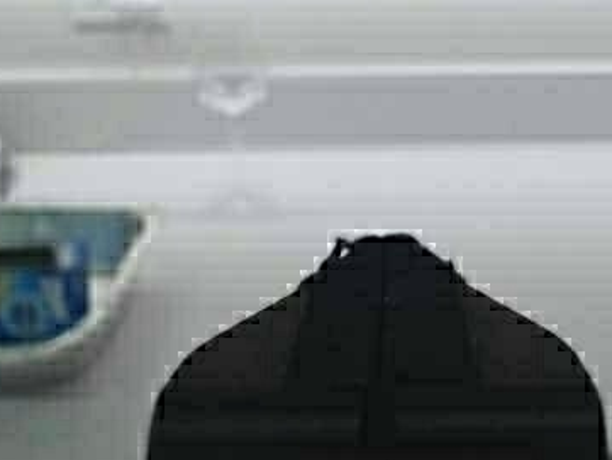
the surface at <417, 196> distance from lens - 44.9 in
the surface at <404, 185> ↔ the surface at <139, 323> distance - 13.9 in
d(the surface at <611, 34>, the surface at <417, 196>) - 11.4 in
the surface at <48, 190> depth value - 46.3 in
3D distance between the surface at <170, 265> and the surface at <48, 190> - 8.6 in
